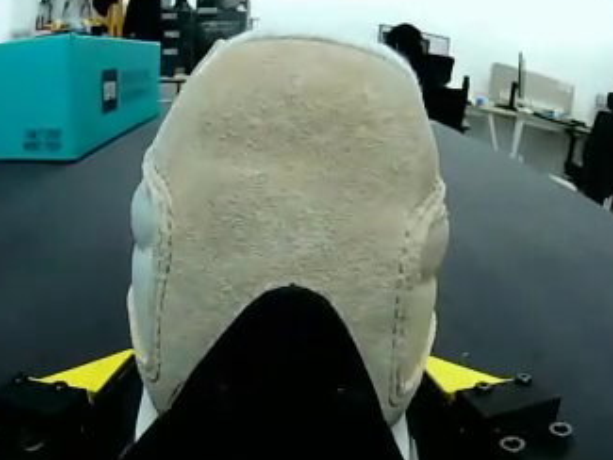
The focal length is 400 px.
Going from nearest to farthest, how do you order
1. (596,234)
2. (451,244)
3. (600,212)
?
(451,244), (596,234), (600,212)

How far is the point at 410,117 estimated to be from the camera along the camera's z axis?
2.97 inches

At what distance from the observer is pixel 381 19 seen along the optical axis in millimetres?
2818

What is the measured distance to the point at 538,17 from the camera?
2836mm

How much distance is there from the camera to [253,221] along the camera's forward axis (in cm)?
7.4

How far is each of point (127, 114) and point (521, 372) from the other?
56.3 centimetres

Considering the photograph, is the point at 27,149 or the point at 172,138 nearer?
the point at 172,138

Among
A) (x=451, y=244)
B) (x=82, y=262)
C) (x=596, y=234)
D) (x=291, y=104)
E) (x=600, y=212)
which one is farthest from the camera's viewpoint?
(x=600, y=212)

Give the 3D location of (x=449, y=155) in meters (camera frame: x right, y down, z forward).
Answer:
(0.227, -0.114, 0.593)

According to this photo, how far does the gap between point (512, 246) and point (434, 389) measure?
0.243 meters

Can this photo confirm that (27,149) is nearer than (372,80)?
No

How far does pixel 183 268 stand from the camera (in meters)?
0.074

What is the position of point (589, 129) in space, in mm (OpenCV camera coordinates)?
(2639, -874, 2922)

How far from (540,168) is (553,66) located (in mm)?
996

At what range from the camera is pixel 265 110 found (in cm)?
7.2

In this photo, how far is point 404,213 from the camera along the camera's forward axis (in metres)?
0.077

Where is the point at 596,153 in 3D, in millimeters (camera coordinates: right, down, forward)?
(2231, -536, 2410)

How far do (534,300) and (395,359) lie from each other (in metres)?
0.181

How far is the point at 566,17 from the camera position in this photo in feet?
9.287

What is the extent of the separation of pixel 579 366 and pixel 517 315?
0.050 m

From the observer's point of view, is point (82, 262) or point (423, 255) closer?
point (423, 255)

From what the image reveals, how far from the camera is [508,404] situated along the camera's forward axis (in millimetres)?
68

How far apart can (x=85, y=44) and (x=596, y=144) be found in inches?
126.39
